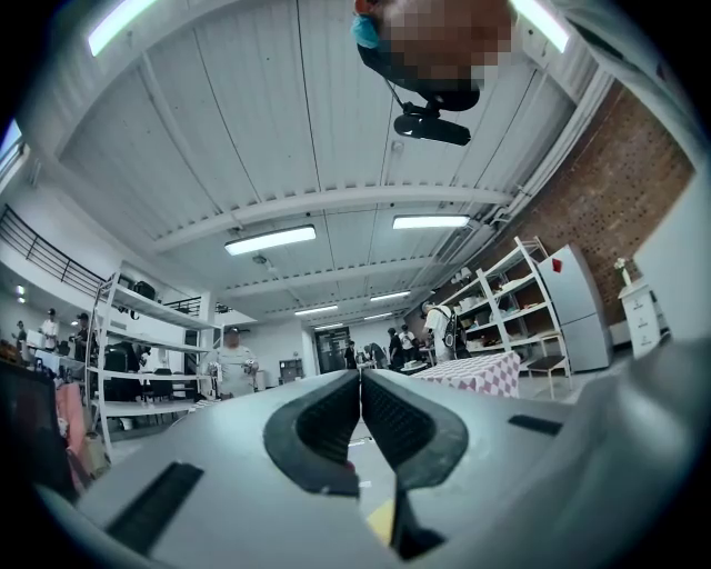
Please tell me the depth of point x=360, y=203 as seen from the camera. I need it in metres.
1.88m
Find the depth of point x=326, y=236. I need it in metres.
2.59m
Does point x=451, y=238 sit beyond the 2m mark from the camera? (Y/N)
Y
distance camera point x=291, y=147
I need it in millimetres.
1255mm
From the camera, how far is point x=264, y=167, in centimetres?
136cm
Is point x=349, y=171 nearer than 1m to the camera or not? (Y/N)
N
